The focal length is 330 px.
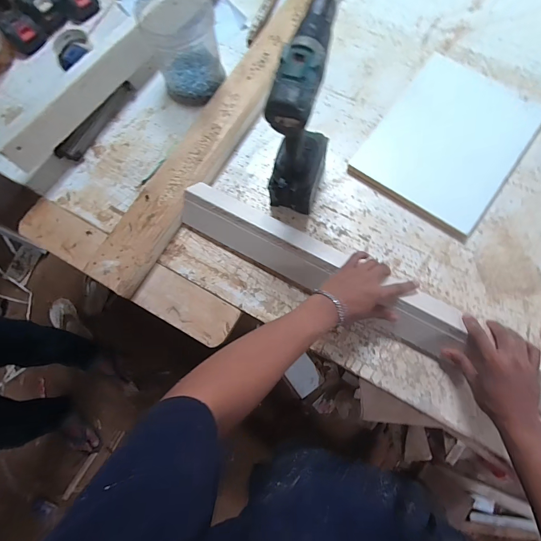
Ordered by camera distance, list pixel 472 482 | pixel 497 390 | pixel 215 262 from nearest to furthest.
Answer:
1. pixel 497 390
2. pixel 215 262
3. pixel 472 482

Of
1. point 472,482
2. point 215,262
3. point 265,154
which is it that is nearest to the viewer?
point 215,262

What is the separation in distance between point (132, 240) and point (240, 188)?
236 mm

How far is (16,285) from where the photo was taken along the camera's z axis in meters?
1.583

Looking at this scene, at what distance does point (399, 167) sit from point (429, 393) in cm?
44.9

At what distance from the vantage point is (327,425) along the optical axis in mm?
1282

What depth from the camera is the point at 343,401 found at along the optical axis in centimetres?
127.6

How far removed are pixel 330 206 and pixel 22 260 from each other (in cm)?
161.2

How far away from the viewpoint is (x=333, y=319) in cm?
46.1

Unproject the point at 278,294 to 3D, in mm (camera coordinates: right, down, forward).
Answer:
(15, 47, 607)

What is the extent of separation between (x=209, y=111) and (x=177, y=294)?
0.416 metres

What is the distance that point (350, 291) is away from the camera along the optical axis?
0.493m

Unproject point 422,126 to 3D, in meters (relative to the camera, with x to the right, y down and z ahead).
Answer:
(0.325, -0.305, 0.700)

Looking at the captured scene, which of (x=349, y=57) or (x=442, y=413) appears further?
(x=349, y=57)

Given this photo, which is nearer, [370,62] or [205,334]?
[205,334]

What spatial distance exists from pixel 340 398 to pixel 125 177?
42.70 inches

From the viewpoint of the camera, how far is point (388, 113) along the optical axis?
71.6 cm

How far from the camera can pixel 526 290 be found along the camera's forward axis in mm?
572

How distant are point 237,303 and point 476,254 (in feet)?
1.500

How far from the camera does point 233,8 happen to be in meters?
0.842

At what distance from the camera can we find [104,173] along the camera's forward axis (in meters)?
0.719

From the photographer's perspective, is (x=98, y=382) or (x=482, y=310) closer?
(x=482, y=310)

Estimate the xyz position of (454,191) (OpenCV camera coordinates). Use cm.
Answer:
(37.0, -15.7, 64.8)
